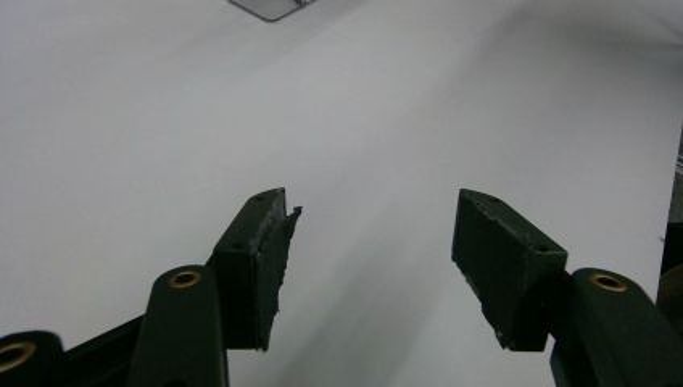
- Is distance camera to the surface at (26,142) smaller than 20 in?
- Yes
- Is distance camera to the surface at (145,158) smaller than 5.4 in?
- No
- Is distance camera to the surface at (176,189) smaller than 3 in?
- No
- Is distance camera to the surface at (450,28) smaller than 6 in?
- No
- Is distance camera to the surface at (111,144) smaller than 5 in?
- No
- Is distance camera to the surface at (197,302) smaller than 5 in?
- Yes
